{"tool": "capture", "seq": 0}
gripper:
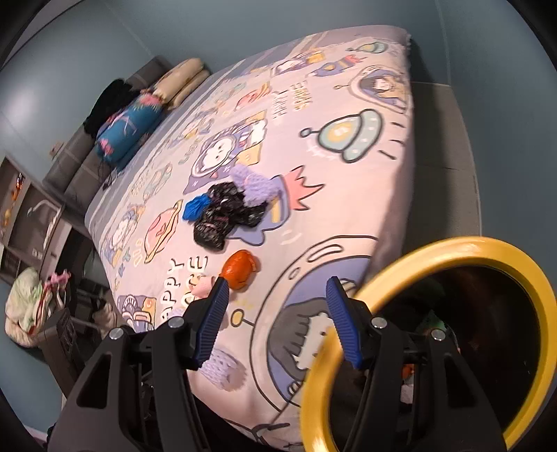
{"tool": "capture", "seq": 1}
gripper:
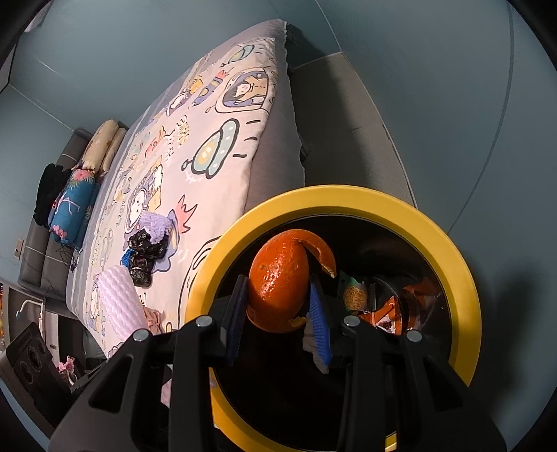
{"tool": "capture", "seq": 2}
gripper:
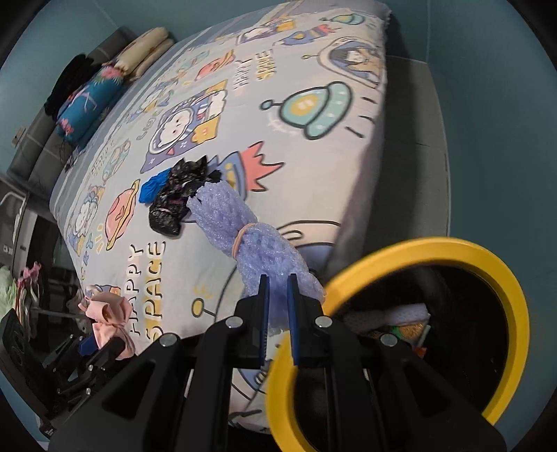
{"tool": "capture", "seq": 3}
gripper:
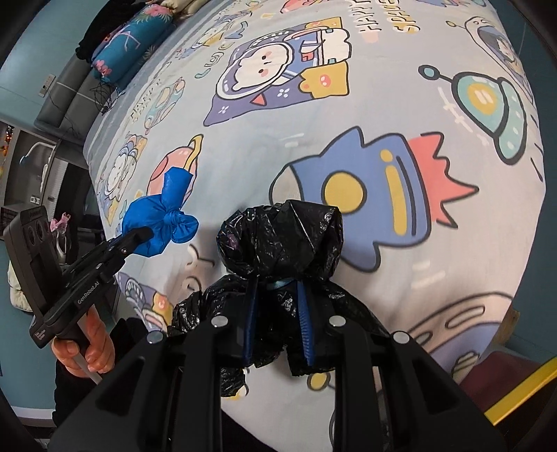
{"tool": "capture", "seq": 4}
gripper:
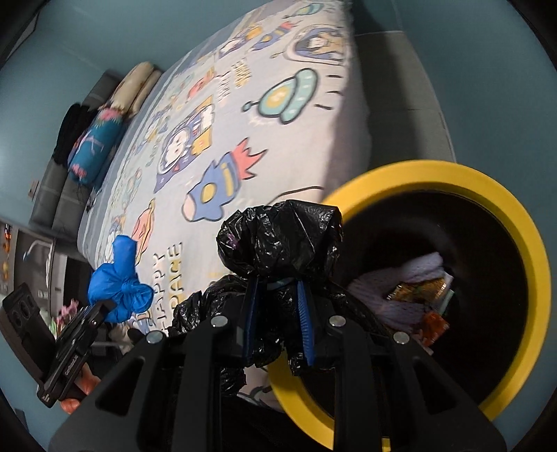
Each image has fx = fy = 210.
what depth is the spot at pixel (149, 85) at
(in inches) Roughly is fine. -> 54
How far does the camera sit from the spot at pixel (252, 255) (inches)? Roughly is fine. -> 4
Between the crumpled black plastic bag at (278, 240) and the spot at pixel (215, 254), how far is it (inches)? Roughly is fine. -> 10
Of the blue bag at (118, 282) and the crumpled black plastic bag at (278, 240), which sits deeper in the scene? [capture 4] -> blue bag
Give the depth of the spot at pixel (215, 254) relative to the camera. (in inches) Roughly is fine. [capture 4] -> 13
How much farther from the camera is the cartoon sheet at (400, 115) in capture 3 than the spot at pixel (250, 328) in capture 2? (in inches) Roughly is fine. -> 4
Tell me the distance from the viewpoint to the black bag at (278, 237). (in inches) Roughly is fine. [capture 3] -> 4
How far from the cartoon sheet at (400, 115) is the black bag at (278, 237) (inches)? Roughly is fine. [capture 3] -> 8
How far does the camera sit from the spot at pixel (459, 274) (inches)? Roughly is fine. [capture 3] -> 5
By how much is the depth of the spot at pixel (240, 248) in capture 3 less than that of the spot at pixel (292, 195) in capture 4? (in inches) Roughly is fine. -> 7
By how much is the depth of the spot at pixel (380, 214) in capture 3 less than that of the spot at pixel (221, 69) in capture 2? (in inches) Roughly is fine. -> 14
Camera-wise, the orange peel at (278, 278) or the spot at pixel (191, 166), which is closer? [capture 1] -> orange peel at (278, 278)
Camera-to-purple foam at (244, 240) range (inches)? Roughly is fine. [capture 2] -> 6
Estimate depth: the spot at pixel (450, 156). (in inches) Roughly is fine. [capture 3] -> 6
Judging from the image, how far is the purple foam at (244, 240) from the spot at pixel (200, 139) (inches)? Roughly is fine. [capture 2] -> 14
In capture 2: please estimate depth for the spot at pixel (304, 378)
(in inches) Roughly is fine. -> 7
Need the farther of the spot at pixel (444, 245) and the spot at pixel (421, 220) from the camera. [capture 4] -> spot at pixel (444, 245)
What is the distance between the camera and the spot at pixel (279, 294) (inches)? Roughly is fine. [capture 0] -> 11
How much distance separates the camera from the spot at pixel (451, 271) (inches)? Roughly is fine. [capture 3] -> 5
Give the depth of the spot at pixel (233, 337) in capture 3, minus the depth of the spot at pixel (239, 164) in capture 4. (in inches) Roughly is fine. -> -12
